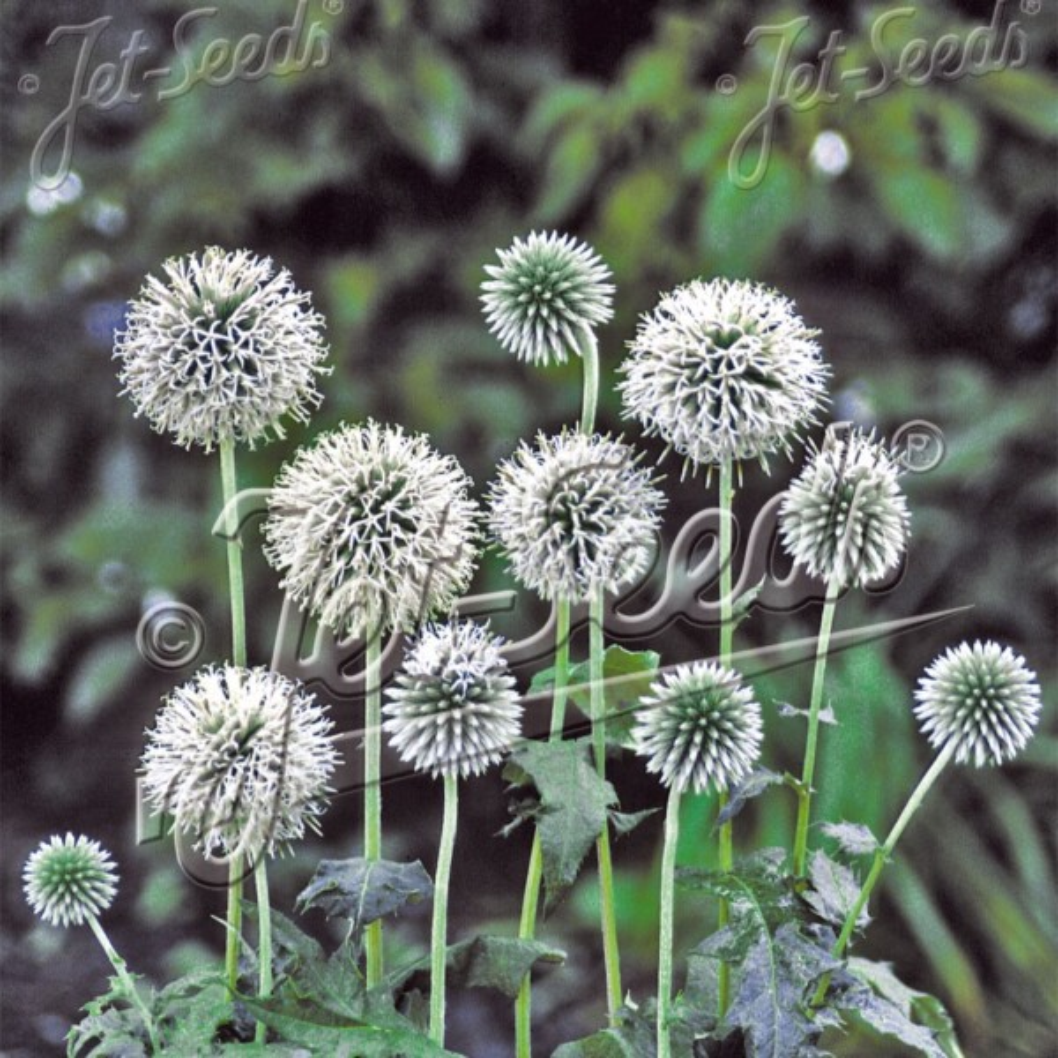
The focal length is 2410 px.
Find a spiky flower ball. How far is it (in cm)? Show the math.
Position in the image: (221, 350)
Edges: (115, 355), (325, 344)
Size in the image = √((325 - 115)² + (355 - 344)²) = 210 px
True size ≈ 5.2 cm
Depth = focal length · true size / size in the image = 2410 · 5.2 / 210 = 59.7 cm
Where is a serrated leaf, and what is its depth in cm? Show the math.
Position in the image: (348, 1035)
Edges: (251, 1013), (459, 1057)
Size in the image = √((459 - 251)² + (1057 - 1013)²) = 213 px
True size ≈ 4.8 cm
Depth = focal length · true size / size in the image = 2410 · 4.8 / 213 = 54.3 cm
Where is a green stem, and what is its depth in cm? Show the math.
Position in the image: (727, 660)
Edges: (722, 1014), (727, 459)
Size in the image = √((727 - 722)² + (1014 - 459)²) = 555 px
True size ≈ 13.2 cm
Depth = focal length · true size / size in the image = 2410 · 13.2 / 555 = 57.3 cm
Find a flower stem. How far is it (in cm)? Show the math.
Position in the image: (237, 658)
Edges: (231, 441), (231, 991)
Size in the image = 991 - 441 = 550 px
True size ≈ 13.1 cm
Depth = focal length · true size / size in the image = 2410 · 13.1 / 550 = 57.4 cm
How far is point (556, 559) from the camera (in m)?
0.570
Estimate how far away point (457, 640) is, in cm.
57.4
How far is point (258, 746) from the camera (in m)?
0.569
